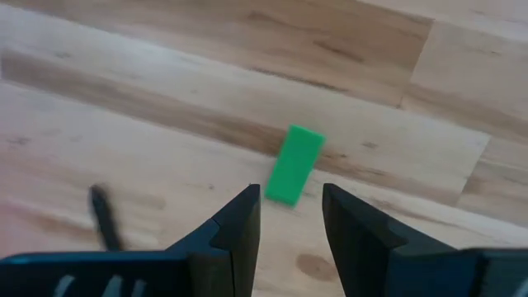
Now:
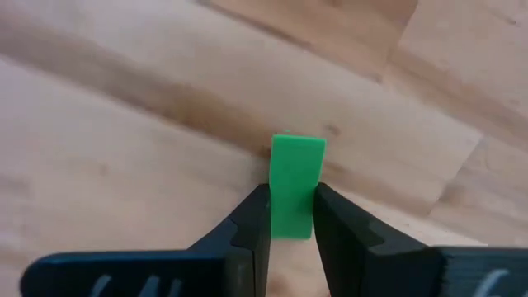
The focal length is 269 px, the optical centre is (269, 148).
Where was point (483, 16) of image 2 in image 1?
[472, 53]
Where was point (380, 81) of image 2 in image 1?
[399, 107]
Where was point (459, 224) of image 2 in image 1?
[486, 209]
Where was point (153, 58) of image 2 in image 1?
[243, 112]
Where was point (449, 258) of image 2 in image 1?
on the gripper
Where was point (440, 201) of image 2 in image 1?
[465, 191]
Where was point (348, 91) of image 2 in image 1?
[377, 117]
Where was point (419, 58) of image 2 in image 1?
[427, 88]
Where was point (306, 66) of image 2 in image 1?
[345, 104]
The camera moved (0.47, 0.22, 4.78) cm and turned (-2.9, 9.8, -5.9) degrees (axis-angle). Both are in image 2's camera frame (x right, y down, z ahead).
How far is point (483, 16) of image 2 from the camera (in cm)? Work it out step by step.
Match in image 1: (472, 53)
Lens distortion: small
Without the rotation = (472, 53) rotated by (2.9, -9.8, 5.9) degrees = (418, 66)
Parallax in x = 418 − 483 = -65 px
Pixels from centre = 418 − 269 = 149 px
Depth = (focal length × move right − pixels from centre × move ahead) ÷ parallax = (269 × 0.47 − 149 × 4.78) ÷ (-65) = (126.43 − 712.22) ÷ (-65) = -585.79 ÷ (-65) = 9.0 cm
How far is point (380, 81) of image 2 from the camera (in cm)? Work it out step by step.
Match in image 1: (399, 107)
Lens distortion: small
Without the rotation = (399, 107) rotated by (2.9, -9.8, 5.9) degrees = (351, 107)
Parallax in x = 351 − 380 = -29 px
Pixels from centre = 351 − 269 = 82 px
Depth = (focal length × move right − pixels from centre × move ahead) ÷ parallax = (269 × 0.47 − 82 × 4.78) ÷ (-29) = (126.43 − 391.96) ÷ (-29) = -265.53 ÷ (-29) = 9.2 cm
